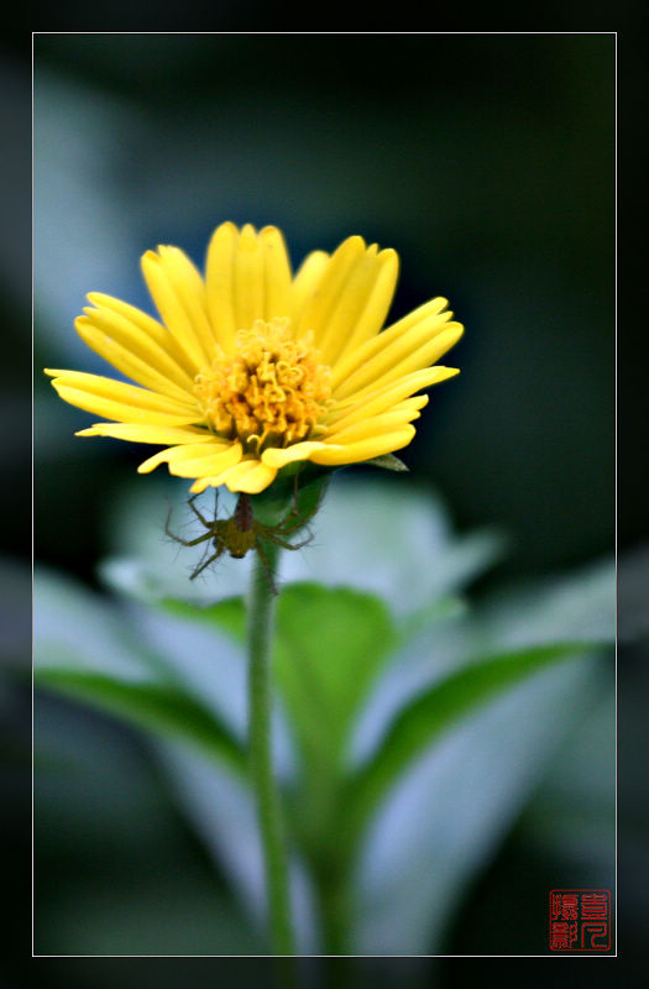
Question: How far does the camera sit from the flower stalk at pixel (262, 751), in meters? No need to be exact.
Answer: Maybe 0.08 meters.

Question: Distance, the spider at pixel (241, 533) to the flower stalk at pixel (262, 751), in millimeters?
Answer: Looks like 14 millimeters.

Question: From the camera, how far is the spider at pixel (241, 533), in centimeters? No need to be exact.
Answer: About 8 centimeters.

